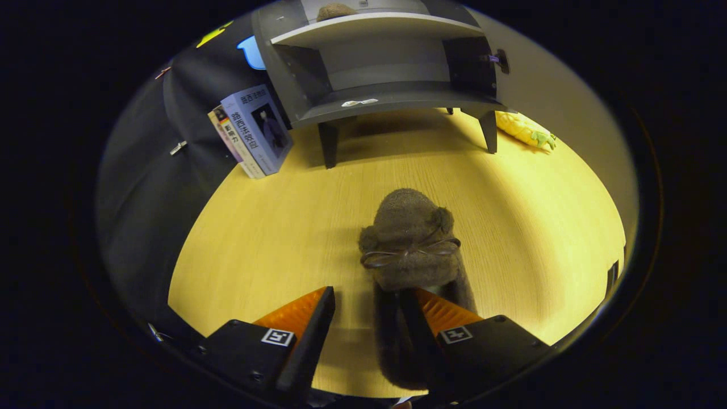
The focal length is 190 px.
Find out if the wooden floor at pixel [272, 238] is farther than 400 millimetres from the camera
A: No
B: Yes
A: No

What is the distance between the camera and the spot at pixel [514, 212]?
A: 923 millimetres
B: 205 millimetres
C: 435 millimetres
B: 205 millimetres

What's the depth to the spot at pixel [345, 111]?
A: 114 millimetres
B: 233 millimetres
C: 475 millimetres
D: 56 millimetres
B: 233 millimetres

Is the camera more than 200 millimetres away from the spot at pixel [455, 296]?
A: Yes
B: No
B: No

